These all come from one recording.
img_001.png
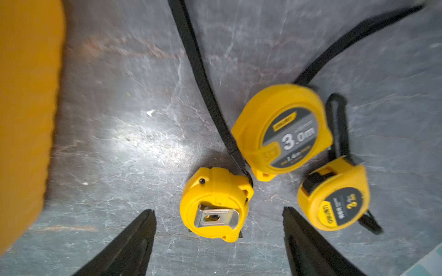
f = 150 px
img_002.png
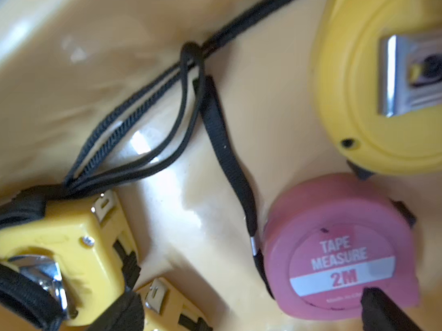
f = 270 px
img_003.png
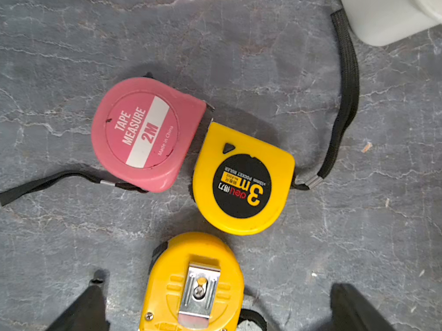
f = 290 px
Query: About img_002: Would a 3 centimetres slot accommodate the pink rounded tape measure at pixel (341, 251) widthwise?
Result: no
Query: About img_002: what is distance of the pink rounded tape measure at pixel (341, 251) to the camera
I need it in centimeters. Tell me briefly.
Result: 10.3 centimetres.
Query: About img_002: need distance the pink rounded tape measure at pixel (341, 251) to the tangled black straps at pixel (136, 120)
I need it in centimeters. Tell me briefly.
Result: ~9.1 centimetres
